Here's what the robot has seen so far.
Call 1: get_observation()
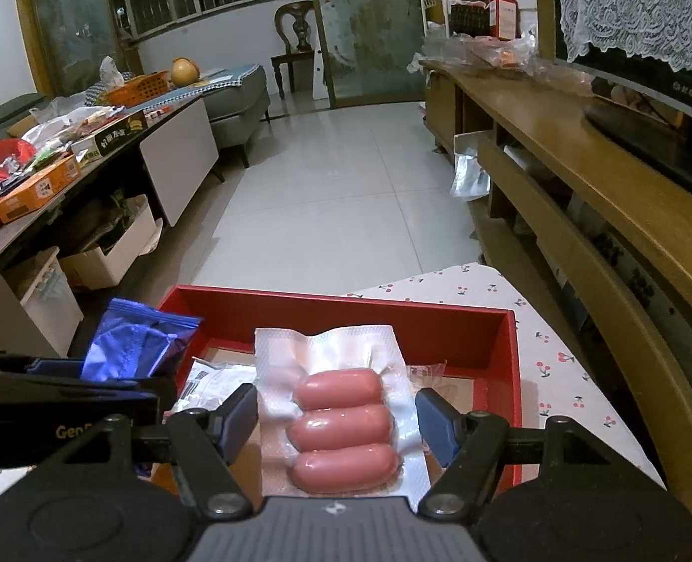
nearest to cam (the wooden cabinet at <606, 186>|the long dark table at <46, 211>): The wooden cabinet
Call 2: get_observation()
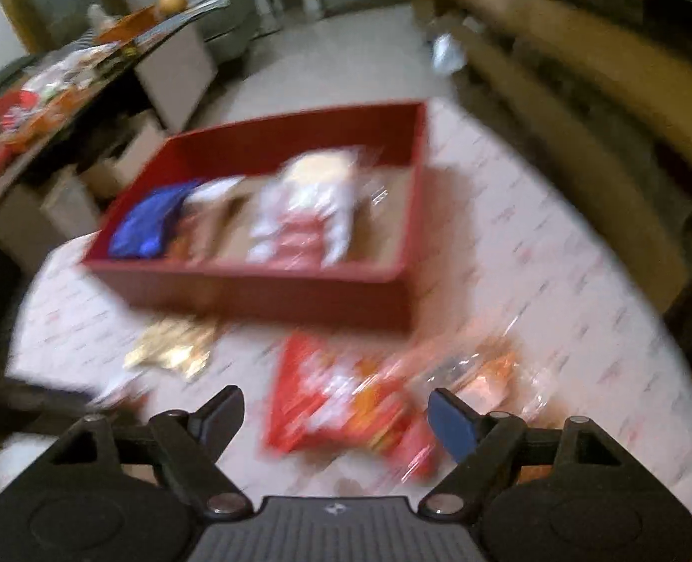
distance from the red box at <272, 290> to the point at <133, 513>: 18.7 cm
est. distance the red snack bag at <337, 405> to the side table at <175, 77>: 125.4 cm
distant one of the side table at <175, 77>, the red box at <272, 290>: The side table
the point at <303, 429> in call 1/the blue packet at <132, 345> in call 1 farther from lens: The blue packet at <132, 345> in call 1
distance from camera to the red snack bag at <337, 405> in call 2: 19.9 cm
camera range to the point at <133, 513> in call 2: 4.4 cm
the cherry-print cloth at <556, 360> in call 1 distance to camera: 28.8 cm
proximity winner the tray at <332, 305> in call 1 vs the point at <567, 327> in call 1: The tray at <332, 305> in call 1
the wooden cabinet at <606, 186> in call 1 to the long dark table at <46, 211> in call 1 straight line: 79.7 cm
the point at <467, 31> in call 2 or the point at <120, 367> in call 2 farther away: The point at <467, 31> in call 2
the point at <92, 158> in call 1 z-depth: 64.4 cm
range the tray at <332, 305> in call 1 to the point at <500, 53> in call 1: 90.6 cm
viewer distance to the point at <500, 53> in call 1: 78.4 cm
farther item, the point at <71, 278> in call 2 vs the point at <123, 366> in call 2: The point at <71, 278> in call 2
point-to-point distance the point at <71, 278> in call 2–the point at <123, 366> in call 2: 19.2 cm
